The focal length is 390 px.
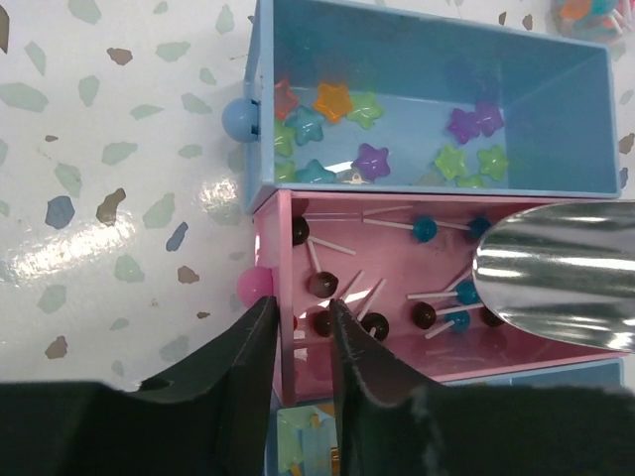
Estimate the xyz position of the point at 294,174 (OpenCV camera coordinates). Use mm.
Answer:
(-16, -36, 209)

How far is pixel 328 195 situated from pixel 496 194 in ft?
0.244

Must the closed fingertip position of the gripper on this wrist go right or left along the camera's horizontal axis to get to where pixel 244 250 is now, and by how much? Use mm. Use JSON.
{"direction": "left", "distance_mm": 34}

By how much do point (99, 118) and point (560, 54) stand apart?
8.92 inches

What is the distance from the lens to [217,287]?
0.656 feet

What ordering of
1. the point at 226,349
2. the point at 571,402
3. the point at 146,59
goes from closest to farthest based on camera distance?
the point at 571,402 → the point at 226,349 → the point at 146,59

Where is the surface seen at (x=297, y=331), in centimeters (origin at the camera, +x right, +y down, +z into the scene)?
(-1.4, 4.8, 20.6)

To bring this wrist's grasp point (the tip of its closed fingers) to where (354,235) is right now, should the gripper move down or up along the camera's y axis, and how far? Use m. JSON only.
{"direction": "up", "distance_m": 0.028}

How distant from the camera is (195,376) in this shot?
0.075 meters

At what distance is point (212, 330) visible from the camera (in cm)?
19.9

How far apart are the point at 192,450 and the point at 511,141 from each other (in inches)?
10.00

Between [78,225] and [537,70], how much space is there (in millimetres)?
244

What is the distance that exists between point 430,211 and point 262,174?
93mm

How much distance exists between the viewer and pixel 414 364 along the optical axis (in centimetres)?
16.9

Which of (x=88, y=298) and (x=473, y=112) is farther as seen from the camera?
(x=473, y=112)

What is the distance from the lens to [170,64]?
19.5cm

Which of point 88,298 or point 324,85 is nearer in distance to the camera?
point 88,298

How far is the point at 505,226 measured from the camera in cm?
17.1

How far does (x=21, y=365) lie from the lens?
6.91 inches

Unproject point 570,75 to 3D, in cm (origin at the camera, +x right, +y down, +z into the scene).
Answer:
(12.8, -8.6, 19.9)

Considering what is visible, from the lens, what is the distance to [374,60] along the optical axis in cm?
19.0

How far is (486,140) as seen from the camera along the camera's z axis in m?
0.242

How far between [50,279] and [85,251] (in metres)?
0.020

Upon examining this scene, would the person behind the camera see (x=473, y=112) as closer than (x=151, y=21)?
No

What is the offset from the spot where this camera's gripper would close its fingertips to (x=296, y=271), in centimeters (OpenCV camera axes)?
(-0.7, -0.8, 5.8)

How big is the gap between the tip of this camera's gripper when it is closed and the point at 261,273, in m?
0.029

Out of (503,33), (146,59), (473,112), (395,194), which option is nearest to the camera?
(395,194)
